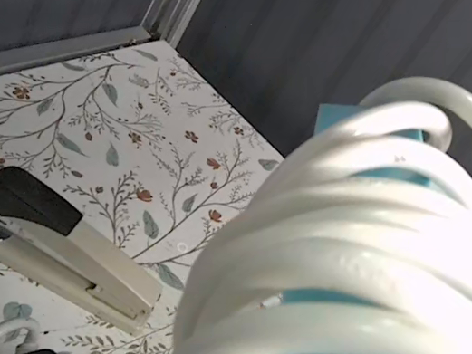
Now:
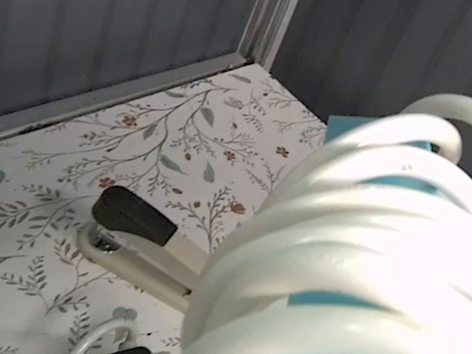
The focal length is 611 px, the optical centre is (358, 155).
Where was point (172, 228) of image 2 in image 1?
[76, 215]
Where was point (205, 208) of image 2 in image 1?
[108, 194]
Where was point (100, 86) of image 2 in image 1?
out of view
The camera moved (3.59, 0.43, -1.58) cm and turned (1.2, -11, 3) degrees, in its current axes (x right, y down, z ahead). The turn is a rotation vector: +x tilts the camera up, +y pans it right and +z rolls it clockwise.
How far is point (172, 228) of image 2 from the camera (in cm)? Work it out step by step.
In image 1: (76, 215)
Lens distortion: small, but non-square pixels can throw off triangulation
Depth ≈ 49.7 cm
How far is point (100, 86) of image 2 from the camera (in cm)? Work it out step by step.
In image 1: out of view, so can't triangulate
Depth ≈ 68.0 cm
